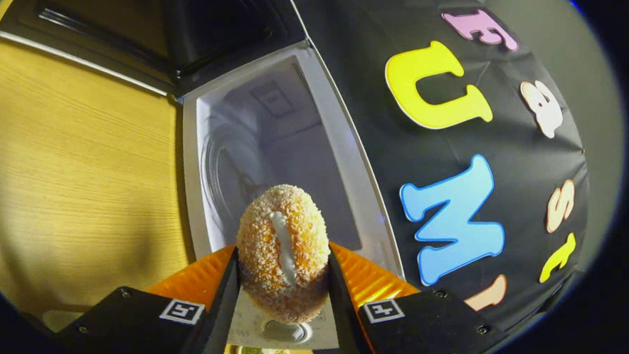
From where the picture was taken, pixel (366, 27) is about 0.532 m away.
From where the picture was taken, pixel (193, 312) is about 0.061 m away.
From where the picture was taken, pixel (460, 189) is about 0.459 m away.
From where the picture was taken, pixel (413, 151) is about 0.487 m away.
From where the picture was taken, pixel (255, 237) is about 0.117 m away.
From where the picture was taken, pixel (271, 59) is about 0.236 m away.
